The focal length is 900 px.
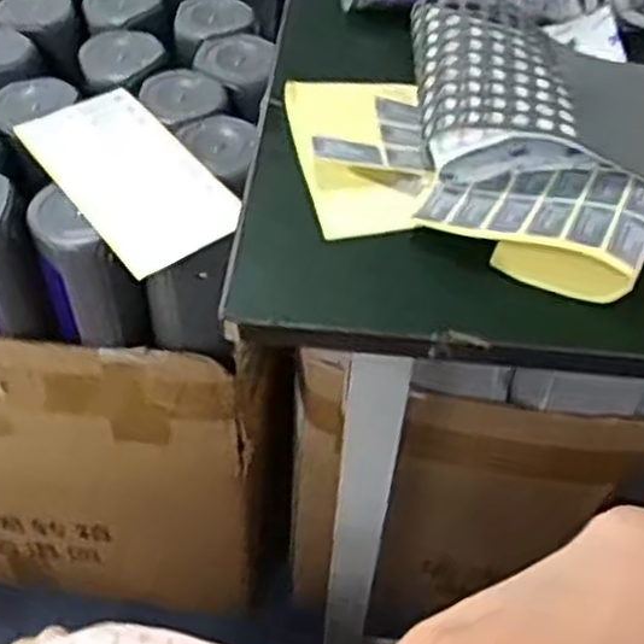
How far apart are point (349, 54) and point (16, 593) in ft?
2.808

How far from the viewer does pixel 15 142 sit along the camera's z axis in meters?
0.742

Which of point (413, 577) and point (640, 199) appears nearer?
point (640, 199)

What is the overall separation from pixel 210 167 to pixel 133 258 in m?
0.112

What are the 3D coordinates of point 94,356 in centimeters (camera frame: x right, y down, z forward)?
(-19.3, 2.9, 75.2)

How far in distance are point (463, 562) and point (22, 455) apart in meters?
0.471

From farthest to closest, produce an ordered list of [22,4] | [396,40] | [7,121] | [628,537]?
[22,4]
[7,121]
[396,40]
[628,537]

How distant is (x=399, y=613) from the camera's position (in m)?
1.011

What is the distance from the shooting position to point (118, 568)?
3.499ft

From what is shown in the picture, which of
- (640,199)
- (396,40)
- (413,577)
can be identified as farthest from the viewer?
(413,577)

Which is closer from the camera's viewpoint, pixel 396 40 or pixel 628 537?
pixel 628 537

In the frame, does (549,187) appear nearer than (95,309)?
Yes

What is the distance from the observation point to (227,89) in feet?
2.638

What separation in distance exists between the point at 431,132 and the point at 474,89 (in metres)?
0.036

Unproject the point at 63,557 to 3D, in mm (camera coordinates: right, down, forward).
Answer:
(-306, 278, 1041)

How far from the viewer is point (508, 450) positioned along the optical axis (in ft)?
2.560

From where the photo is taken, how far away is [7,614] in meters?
1.157

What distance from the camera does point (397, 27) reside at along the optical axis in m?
0.672

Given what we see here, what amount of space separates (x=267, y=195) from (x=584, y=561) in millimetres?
318

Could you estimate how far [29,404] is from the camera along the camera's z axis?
804 mm

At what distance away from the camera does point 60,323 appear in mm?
733

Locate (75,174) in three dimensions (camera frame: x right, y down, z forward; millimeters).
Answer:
(-198, -118, 711)

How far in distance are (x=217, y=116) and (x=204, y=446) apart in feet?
0.991
